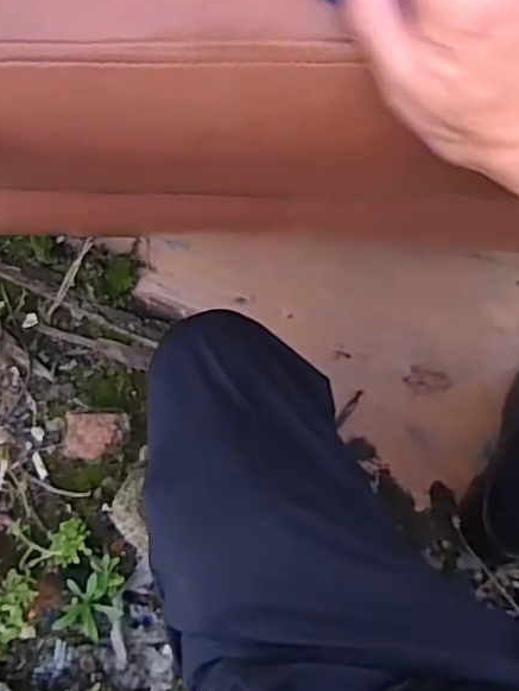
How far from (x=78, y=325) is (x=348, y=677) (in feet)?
1.662

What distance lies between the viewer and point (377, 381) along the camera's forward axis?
888 mm

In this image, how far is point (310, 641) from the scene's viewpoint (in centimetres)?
51.5

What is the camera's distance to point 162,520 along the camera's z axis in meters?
0.536

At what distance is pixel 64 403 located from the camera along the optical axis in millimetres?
830

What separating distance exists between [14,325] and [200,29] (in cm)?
59.9

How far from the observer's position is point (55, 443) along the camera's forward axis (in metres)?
0.829

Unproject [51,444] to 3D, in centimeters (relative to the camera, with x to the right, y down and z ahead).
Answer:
(-26.3, 12.3, 82.7)

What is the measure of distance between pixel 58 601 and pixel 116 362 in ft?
0.929

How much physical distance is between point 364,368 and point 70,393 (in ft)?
1.205

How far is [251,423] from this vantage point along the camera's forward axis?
577 mm

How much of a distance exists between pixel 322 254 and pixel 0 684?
0.612 m

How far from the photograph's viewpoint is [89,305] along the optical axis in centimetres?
83.2

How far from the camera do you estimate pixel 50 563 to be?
0.793 m

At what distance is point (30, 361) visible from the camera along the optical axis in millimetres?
823

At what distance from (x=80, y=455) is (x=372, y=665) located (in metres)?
0.403

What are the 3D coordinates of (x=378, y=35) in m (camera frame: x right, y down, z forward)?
(0.049, -0.134, 0.293)

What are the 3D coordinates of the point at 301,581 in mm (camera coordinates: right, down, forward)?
(24, 169, 525)
